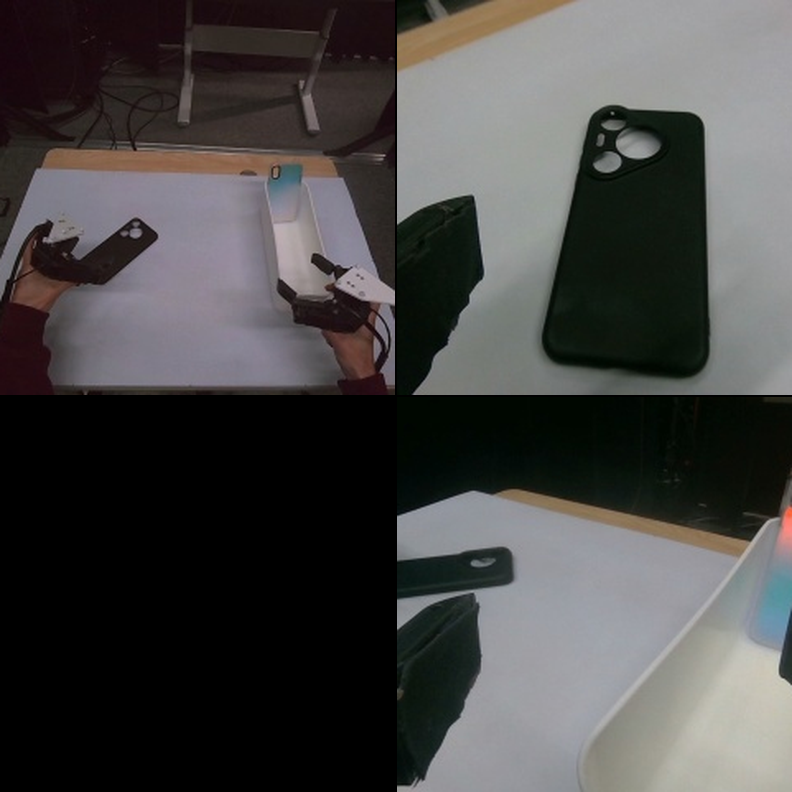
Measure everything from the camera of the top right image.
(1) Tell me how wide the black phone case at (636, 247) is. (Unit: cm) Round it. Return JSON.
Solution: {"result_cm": 8}
